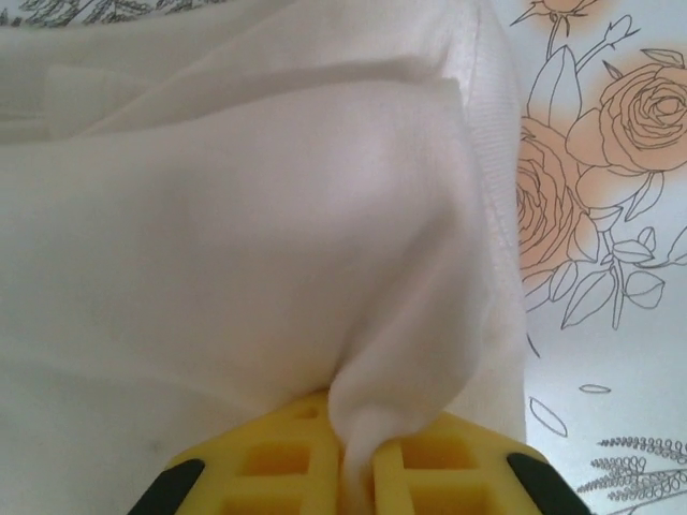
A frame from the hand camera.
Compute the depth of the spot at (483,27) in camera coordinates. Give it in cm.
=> 9.4 centimetres
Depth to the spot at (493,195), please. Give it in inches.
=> 3.7 inches
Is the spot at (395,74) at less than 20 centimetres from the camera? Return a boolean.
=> True
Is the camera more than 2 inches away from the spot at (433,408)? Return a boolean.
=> True
